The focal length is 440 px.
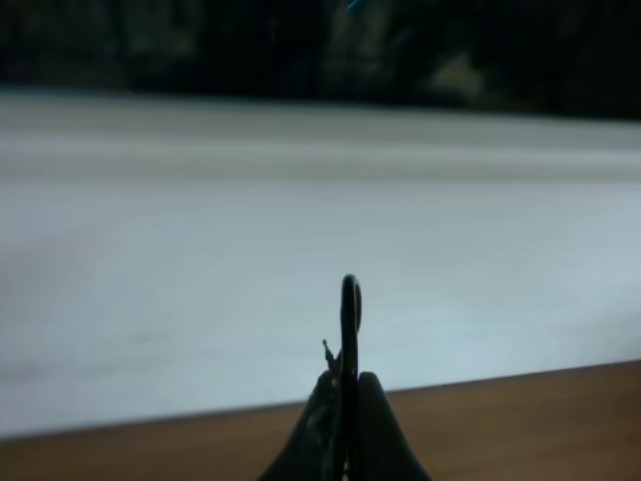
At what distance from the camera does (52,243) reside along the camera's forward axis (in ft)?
1.059

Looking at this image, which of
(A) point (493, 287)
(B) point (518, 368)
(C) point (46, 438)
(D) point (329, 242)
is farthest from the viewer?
(B) point (518, 368)

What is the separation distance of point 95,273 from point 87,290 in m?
0.024

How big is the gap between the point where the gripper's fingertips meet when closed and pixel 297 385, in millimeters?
463

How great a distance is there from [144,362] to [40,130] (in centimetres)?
25.2

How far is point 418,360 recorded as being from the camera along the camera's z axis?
0.538 metres

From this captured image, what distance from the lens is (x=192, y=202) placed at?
314mm

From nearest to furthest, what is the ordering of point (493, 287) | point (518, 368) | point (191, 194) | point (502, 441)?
point (191, 194) < point (493, 287) < point (502, 441) < point (518, 368)

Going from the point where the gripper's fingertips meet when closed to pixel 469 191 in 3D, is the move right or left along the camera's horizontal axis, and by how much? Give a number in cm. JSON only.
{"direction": "right", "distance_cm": 11.5}

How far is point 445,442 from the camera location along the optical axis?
0.543m

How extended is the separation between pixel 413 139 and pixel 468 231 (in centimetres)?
11.2

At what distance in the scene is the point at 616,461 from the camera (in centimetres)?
54.3

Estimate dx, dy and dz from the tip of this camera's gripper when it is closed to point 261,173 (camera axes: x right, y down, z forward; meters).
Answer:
(-0.048, -0.081, 0.212)

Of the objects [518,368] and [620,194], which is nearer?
[620,194]

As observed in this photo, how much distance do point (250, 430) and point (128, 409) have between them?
14.0 centimetres

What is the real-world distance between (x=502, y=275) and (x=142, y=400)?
417 mm

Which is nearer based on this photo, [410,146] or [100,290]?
[410,146]

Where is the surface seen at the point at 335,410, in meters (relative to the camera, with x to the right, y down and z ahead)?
(0.003, 0.029, 0.074)

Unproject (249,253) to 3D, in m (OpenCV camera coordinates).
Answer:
(-0.057, 0.010, 0.358)

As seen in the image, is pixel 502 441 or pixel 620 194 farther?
pixel 502 441

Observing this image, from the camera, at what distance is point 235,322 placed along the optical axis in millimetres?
422

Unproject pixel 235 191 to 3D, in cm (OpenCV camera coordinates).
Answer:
(-5.9, -3.5, 31.4)

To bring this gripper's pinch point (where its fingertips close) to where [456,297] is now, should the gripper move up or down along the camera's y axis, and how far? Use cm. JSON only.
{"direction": "down", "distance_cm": 2.7}

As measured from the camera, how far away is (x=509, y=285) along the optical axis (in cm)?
45.1

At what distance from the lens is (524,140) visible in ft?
1.093

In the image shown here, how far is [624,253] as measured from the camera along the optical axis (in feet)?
1.455

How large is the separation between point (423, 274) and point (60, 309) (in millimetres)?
316
